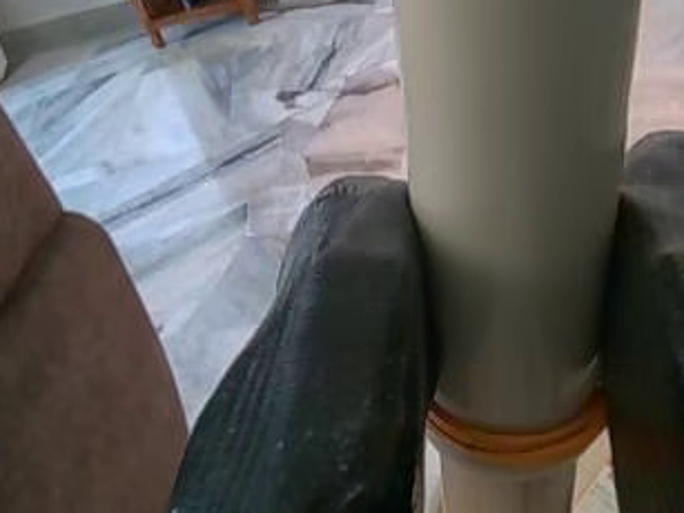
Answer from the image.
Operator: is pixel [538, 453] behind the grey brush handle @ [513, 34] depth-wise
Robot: yep
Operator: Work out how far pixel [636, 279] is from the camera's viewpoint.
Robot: around 3.1 in
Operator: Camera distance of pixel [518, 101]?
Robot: around 2.8 in
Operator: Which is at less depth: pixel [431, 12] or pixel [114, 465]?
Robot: pixel [431, 12]
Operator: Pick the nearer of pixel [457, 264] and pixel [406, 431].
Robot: pixel [406, 431]
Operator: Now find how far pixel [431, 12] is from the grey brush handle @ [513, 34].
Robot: around 0.3 in
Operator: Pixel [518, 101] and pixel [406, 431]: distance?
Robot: around 1.1 in
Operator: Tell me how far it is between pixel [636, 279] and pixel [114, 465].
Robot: around 33.2 in
